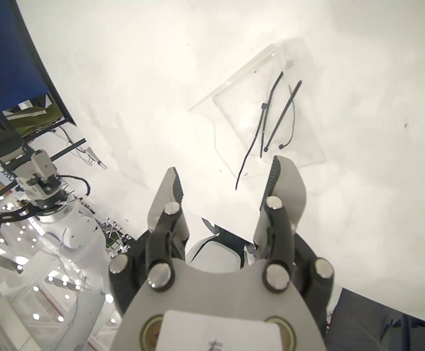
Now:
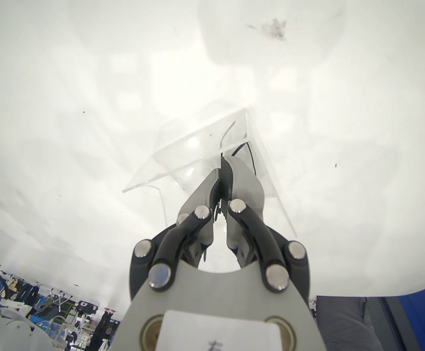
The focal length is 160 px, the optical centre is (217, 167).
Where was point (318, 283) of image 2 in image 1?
[350, 271]
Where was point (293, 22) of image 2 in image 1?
out of view
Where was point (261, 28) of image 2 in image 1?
out of view
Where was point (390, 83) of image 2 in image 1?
out of view
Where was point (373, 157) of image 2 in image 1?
out of view
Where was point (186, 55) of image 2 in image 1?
out of view
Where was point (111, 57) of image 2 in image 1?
out of view
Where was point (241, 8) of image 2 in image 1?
out of view
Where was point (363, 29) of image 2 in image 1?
out of view
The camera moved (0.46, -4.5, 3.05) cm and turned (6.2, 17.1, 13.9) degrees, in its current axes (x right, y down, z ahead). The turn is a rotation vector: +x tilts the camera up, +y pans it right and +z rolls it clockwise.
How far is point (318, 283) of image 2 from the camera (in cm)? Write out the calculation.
Same point in image 1: (350, 271)
Lens distortion: too large to triangulate
Depth by eye ~ 26.2 cm
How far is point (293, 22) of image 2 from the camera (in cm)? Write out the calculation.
Same point in image 1: out of view, so can't triangulate
Depth by eye ~ 7.6 cm
